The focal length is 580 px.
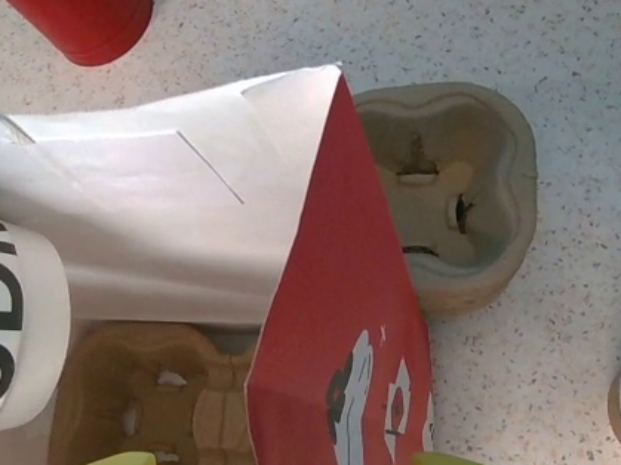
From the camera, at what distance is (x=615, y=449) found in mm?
298

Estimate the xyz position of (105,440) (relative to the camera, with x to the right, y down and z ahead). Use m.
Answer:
(-0.127, 0.129, 0.344)

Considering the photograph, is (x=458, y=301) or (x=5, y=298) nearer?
(x=5, y=298)

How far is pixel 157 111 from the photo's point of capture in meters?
0.111

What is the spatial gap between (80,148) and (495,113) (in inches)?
8.21

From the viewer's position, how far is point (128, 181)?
14.2 cm

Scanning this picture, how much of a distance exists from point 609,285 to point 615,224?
3.5cm

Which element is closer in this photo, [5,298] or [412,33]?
[5,298]

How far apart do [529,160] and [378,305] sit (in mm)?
149

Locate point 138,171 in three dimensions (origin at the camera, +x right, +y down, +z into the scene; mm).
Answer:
(-41, -15, 136)

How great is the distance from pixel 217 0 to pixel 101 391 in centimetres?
30.9

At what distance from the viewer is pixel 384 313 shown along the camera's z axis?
0.520ft

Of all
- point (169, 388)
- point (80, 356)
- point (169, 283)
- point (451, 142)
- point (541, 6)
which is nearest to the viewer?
point (169, 283)

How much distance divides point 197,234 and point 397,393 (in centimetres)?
8.1

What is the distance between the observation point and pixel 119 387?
0.353m

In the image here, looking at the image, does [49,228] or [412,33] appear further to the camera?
[412,33]

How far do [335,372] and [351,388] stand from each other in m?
0.013

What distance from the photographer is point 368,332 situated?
0.462 ft

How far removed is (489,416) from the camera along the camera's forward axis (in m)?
0.317

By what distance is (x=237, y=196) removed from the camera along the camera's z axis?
14.8 cm

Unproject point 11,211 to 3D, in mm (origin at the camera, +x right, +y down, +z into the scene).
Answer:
(-87, -6, 163)

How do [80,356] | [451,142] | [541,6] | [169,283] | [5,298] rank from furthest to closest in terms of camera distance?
[541,6] → [80,356] → [451,142] → [169,283] → [5,298]

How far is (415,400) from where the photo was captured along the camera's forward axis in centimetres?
22.1
